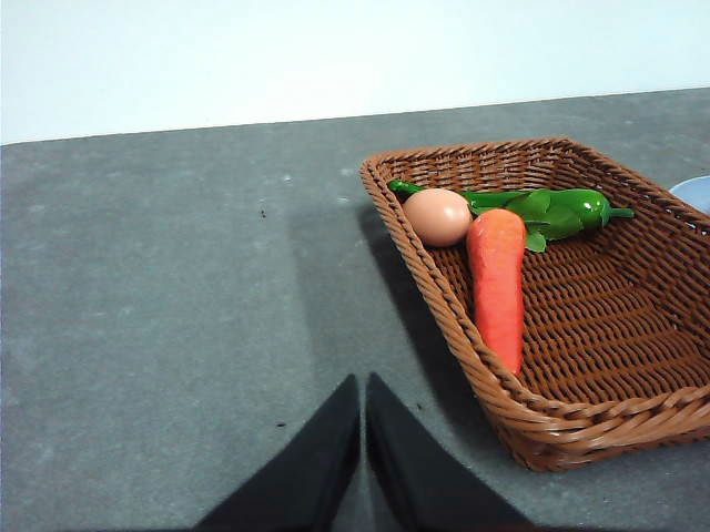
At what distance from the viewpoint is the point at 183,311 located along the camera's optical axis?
348 mm

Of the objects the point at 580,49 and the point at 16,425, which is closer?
the point at 16,425

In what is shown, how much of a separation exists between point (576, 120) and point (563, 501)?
1.995ft

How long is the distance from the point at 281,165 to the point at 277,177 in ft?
0.124

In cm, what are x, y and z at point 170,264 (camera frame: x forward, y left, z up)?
(40.1, 15.3, 0.2)

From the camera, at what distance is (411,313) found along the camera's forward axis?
1.127 feet

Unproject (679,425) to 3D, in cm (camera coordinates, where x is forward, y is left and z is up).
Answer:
(18.6, -11.7, -5.9)

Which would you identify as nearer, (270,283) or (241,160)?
(270,283)

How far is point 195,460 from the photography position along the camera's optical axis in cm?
24.8

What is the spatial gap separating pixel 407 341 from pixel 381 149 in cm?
36.0

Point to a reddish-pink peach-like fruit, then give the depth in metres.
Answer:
[438,216], 0.366 metres

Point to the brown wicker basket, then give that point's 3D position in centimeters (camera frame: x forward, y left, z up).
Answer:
(621,367), at (28.1, -14.3, -5.6)

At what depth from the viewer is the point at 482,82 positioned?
0.757 m

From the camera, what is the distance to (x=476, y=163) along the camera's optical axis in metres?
0.446

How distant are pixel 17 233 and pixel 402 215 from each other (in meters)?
0.353

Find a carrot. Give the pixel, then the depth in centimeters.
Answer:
(499,283), 29.9 centimeters

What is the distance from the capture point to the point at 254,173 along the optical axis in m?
0.562

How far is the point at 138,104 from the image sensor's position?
663 mm

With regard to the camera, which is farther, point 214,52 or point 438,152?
point 214,52

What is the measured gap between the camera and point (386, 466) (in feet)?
0.287
